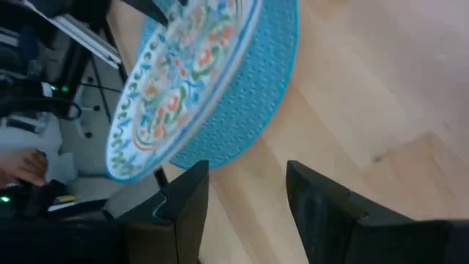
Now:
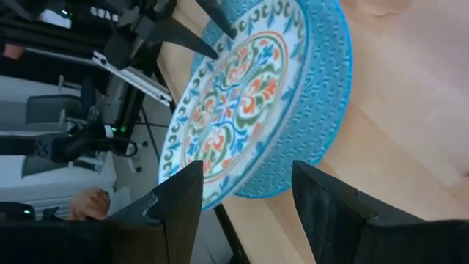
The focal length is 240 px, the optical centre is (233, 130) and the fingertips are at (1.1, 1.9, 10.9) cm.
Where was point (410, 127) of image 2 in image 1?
[340, 114]
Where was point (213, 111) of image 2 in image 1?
[167, 77]
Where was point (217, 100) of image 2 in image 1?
[170, 66]
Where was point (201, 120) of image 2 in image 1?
[154, 91]
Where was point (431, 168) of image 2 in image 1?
[352, 153]
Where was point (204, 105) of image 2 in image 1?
[157, 76]
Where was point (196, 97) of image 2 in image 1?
[148, 71]
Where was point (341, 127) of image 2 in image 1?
[280, 107]
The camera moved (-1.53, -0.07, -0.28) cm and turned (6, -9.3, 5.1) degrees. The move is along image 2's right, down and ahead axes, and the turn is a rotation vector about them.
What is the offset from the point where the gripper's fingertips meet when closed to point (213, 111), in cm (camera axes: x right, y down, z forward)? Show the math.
In image 1: (167, 77)
Lens distortion: small
With the camera's turn undone = (167, 77) rotated by (-6, 9.3, -5.1) degrees = (205, 108)
Parallax in x = 205 - 213 = -8 px, too small to triangulate
Depth by eye ≈ 26.1 cm
Right of the camera = (x - centre x) * depth / focal length = (213 - 233) * 26.1 / 240 = -2.2 cm
Down from the camera = (y - centre y) * depth / focal length = (111 - 130) * 26.1 / 240 = -2.1 cm
Offset = (right, down, depth) - fingertips = (-2.2, -2.1, 26.1) - (1.1, 1.9, 10.9) = (-3.3, -4.0, 15.2) cm
Between the fingers? no
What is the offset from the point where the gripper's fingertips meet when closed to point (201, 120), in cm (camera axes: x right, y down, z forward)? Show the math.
In image 1: (154, 91)
Lens distortion: small
With the camera's turn undone = (154, 91) rotated by (-6, 9.3, -5.1) degrees = (194, 123)
Parallax in x = 194 - 201 = -7 px, too small to triangulate
Depth by eye ≈ 27.2 cm
Right of the camera = (x - centre x) * depth / focal length = (201 - 233) * 27.2 / 240 = -3.6 cm
Down from the camera = (y - centre y) * depth / focal length = (120 - 130) * 27.2 / 240 = -1.1 cm
Offset = (right, down, depth) - fingertips = (-3.6, -1.1, 27.2) - (1.1, 1.9, 10.9) = (-4.7, -3.0, 16.3) cm
Between the fingers? no
